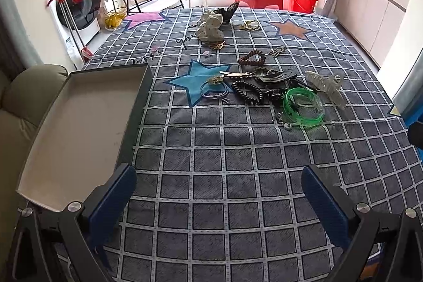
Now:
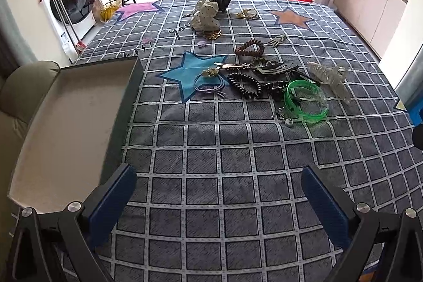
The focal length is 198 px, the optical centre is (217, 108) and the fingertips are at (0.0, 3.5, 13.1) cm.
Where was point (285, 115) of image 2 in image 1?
[284, 120]
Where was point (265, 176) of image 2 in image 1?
[265, 174]
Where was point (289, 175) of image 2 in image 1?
[287, 173]
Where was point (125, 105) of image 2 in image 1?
[136, 109]
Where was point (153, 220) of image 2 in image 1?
[162, 214]
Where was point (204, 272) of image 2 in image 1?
[209, 262]
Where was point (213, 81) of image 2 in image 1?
[218, 88]
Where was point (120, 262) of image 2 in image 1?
[129, 254]
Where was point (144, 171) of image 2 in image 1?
[154, 168]
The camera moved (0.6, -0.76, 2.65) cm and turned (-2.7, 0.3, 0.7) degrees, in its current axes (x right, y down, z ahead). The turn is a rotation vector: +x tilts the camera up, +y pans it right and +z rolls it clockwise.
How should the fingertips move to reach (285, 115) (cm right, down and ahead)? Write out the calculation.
Match in image 1: (284, 120)
Lens distortion: small
With the camera's turn undone = (284, 120) rotated by (2.7, -0.3, -0.7) degrees = (283, 110)
Shift in y = 110 - 115 = -5 px, too small to triangulate
Estimated depth ~ 28.3 cm
Right of the camera ~ 10.1 cm
Down from the camera ~ 1.0 cm
Offset = (right, down, depth) - fingertips = (10.1, 1.0, 28.3) - (0.0, 3.5, 13.1) = (10.1, -2.5, 15.2) cm
Between the fingers? no
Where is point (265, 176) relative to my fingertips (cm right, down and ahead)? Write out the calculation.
Match in image 1: (265, 174)
Lens distortion: small
With the camera's turn undone = (265, 174) rotated by (2.7, -0.3, -0.7) degrees = (264, 163)
Shift in y = 163 - 176 = -13 px
Pixels from centre = 163 - 108 = 55 px
Depth = (focal length * move down - pixels from centre * move ahead) / shift = (198 * (-0.76) - 55 * 2.65) / (-13) = (-150.48 - 145.75) / (-13) = -296.23 / (-13) = 22.8 cm
Right of the camera ~ 5.9 cm
Down from the camera ~ 8.3 cm
Offset = (right, down, depth) - fingertips = (5.9, 8.3, 22.8) - (0.0, 3.5, 13.1) = (5.9, 4.8, 9.7) cm
Between the fingers? no
